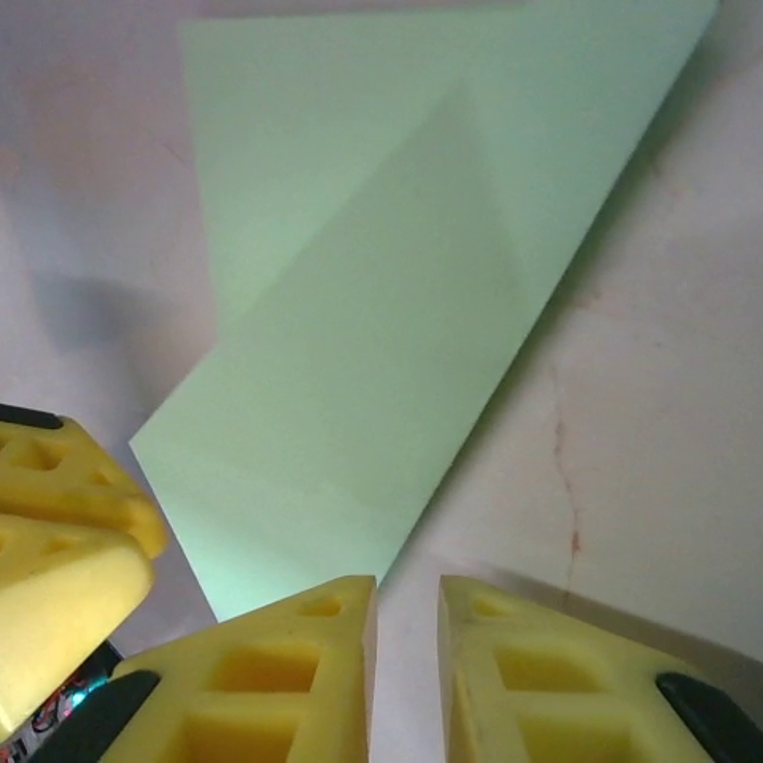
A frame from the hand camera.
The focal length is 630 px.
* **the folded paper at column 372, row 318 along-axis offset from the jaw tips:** 0.025 meters
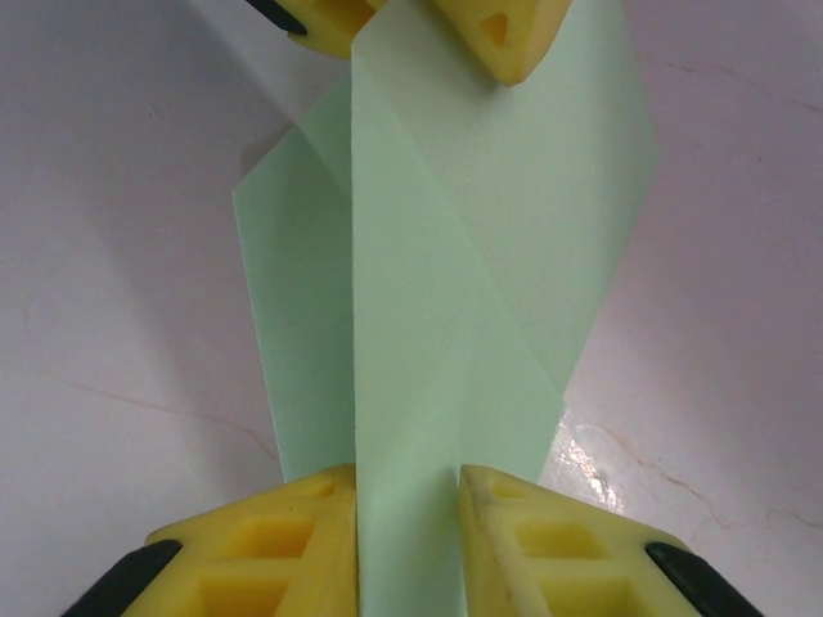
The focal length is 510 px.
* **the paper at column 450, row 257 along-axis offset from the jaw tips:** 0.025 meters
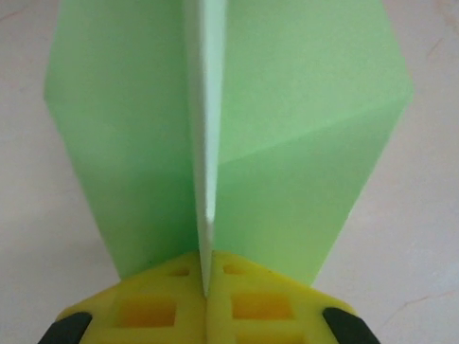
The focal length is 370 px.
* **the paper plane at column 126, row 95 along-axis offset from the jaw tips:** 0.026 meters
